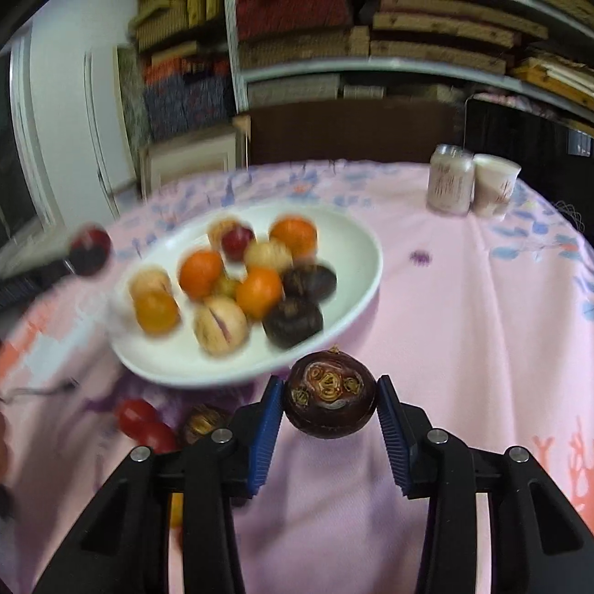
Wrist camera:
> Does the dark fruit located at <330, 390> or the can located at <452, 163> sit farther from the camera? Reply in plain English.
The can, I'd say.
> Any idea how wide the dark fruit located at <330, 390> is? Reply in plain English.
Around 37 mm across.
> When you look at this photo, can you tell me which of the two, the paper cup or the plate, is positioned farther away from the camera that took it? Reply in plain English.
The paper cup, by depth.
